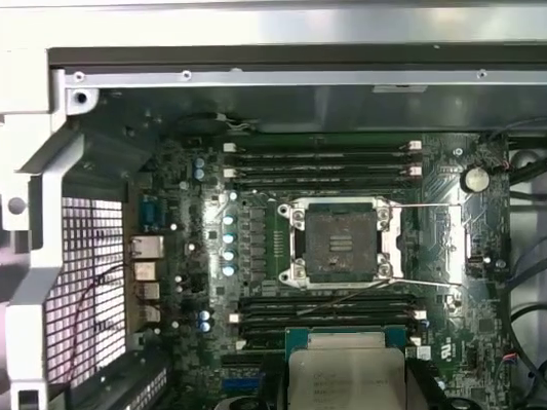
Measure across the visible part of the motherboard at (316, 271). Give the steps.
Physical size ≈ 28.8 cm
Endpoints: (156, 269), (507, 274)
Apparent size = √((507 − 156)² + (274 − 269)²) = 351 px
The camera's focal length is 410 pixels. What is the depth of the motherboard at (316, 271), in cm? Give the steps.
Depth = focal length × physical size ÷ apparent size = 410 × 28.8 ÷ 351 = 33.6 cm
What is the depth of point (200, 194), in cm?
33.8
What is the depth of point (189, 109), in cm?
26.9
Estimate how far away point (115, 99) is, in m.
0.225
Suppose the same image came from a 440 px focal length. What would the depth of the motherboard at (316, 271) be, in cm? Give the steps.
Depth = focal length × physical size ÷ apparent size = 440 × 28.8 ÷ 351 = 36.1 cm
